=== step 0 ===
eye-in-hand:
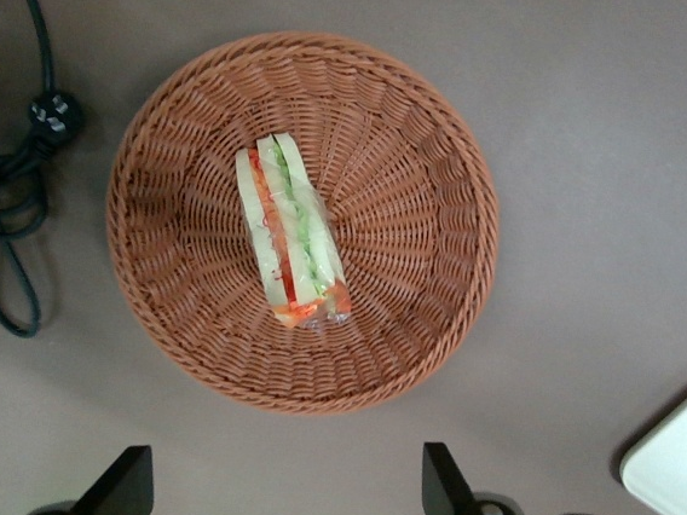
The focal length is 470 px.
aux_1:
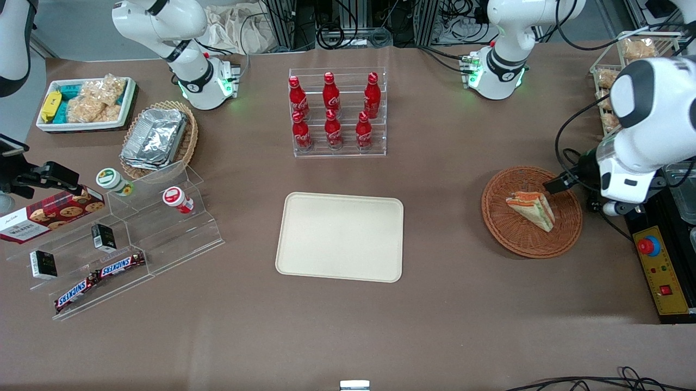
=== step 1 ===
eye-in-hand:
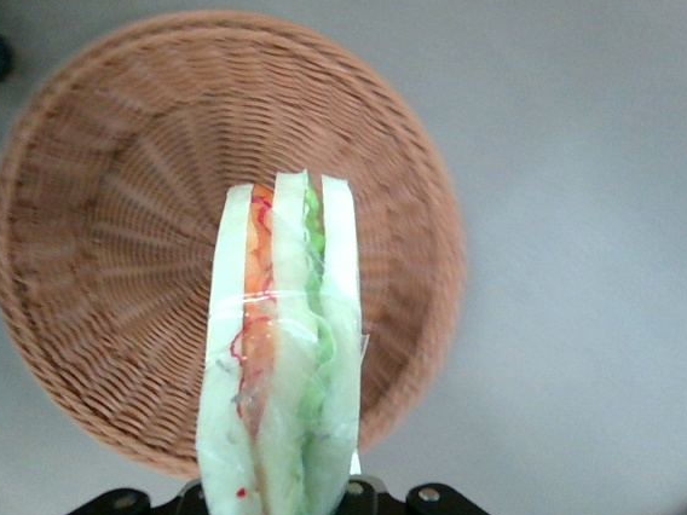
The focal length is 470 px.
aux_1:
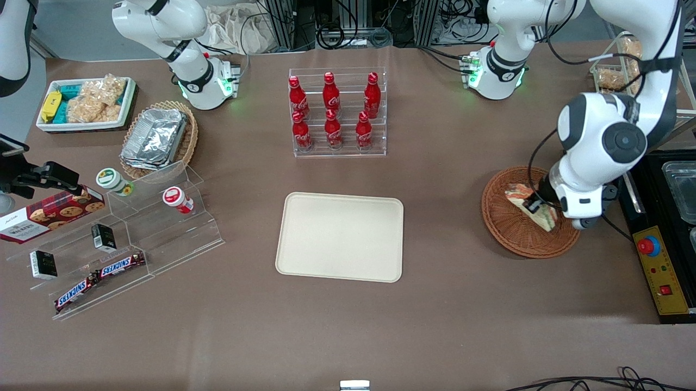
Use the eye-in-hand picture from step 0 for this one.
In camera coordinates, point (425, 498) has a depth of 0.141 m.
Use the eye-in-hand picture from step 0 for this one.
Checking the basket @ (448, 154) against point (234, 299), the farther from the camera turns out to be point (234, 299).
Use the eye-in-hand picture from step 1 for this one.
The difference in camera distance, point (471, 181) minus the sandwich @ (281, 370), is 0.210 m.
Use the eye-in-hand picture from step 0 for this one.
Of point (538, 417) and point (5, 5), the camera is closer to point (5, 5).
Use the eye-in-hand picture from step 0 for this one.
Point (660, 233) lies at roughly 0.392 m from the camera.
